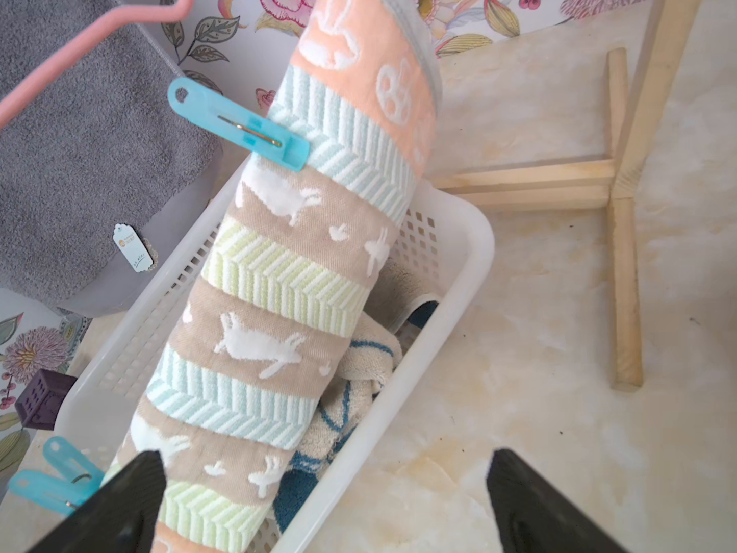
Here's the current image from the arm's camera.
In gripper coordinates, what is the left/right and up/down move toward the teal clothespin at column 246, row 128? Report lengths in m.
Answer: The gripper should go 0.034 metres to the left and 0.077 metres up.
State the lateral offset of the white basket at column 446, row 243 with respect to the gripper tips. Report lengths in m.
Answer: 0.082 metres to the right.
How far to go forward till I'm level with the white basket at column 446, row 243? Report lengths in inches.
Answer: I'd say 6.3 inches.
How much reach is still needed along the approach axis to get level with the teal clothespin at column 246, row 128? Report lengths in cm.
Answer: Still 9.2 centimetres.
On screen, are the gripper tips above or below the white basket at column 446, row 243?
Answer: The gripper tips appear below the white basket at column 446, row 243 in the shot.
